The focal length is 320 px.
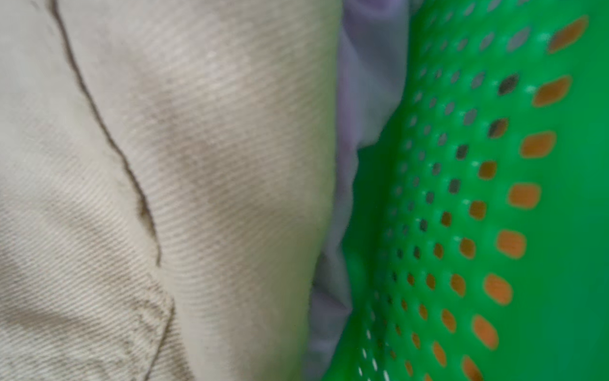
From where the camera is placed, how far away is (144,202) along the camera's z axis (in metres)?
0.07

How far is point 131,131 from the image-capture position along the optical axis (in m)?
0.06

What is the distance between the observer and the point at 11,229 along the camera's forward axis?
74mm

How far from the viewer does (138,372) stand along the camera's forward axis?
76mm

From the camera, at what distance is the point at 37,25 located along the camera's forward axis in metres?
0.06

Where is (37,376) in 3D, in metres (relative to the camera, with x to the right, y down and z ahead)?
(-0.074, 0.048, 0.076)

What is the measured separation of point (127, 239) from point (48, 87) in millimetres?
34

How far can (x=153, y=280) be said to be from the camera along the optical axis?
7.5 centimetres

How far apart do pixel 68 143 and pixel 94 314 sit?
0.138 ft

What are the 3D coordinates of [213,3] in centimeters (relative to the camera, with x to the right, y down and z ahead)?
(-1.6, -2.9, 5.6)

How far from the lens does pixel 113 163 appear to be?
63 millimetres

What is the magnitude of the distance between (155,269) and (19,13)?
0.06m

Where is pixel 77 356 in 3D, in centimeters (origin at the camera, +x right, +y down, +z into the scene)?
(-6.2, 4.2, 7.7)

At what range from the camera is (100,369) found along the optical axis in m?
0.08

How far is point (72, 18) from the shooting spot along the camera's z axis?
5.6cm

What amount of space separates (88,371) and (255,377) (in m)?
0.05

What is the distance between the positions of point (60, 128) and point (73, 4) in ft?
0.08
